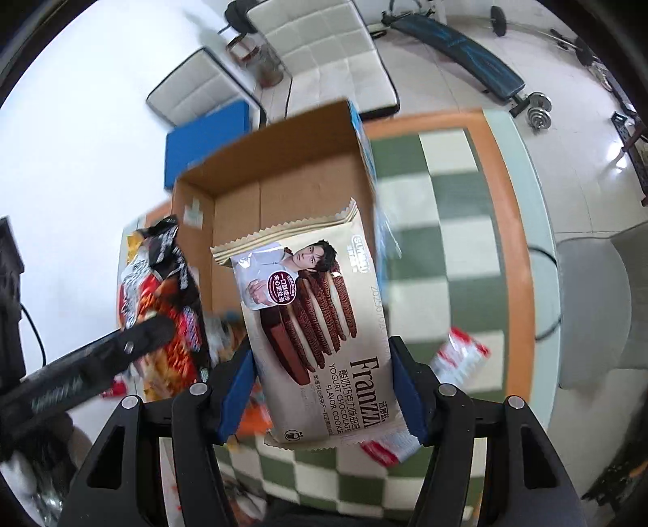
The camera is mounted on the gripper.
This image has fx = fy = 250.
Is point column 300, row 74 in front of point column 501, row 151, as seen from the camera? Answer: No
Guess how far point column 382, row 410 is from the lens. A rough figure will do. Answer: Somewhere near 97 mm.
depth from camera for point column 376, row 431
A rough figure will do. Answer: Roughly 97 mm.
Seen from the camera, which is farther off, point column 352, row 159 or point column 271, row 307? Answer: That would be point column 352, row 159.
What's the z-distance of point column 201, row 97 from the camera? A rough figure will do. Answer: About 780 mm.
